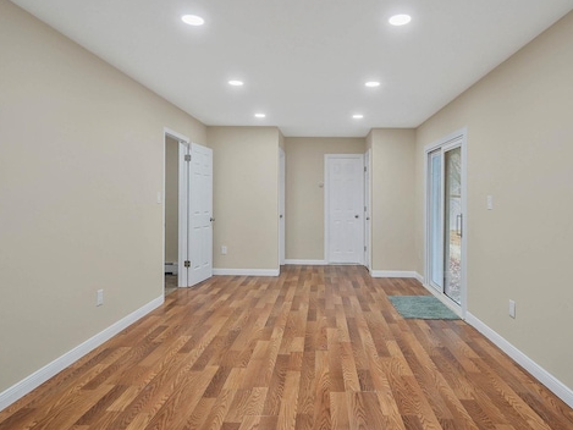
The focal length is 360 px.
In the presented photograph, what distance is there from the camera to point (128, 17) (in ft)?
7.81

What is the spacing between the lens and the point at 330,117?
5001 mm

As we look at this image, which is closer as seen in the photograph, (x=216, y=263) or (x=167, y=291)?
(x=167, y=291)

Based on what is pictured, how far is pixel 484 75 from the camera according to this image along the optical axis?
10.3 feet

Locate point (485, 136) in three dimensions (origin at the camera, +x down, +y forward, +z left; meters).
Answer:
(-0.73, 3.17, -1.85)

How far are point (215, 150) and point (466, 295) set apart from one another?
4.21m

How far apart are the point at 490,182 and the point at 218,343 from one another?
9.06 feet

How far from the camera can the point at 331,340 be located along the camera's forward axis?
3090mm

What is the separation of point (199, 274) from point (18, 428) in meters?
3.35

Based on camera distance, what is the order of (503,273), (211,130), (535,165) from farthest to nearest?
1. (211,130)
2. (503,273)
3. (535,165)

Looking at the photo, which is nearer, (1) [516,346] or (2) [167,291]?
(1) [516,346]

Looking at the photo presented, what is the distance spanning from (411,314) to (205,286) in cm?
283

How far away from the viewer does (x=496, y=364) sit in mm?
2567

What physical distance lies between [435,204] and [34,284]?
14.3ft

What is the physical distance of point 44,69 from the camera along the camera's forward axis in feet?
8.22

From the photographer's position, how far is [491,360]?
263 centimetres

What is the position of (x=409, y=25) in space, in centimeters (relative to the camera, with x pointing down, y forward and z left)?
(-127, 230, -83)

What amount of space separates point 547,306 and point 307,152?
4.94 m

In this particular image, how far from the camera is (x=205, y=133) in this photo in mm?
5821

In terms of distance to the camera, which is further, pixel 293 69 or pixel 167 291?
pixel 167 291

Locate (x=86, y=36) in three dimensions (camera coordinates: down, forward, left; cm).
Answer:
(-130, 268, 144)

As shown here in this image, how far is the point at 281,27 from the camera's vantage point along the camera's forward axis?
2.42 meters

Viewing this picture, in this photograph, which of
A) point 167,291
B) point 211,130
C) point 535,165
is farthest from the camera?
point 211,130
